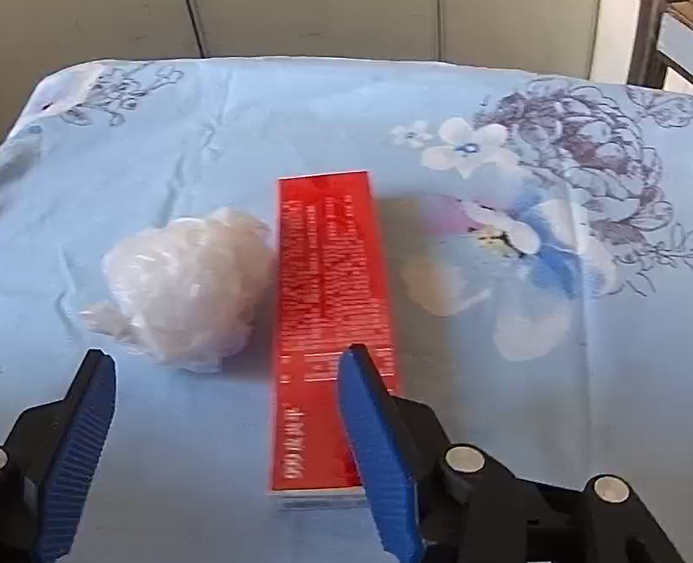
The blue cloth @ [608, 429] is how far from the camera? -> 0.171 m
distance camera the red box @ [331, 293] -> 0.187 m
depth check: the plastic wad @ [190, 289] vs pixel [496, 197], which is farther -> Pixel [496, 197]
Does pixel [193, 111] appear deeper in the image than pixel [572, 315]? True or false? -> True
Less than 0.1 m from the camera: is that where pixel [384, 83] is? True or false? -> False
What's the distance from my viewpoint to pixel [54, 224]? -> 0.249 m
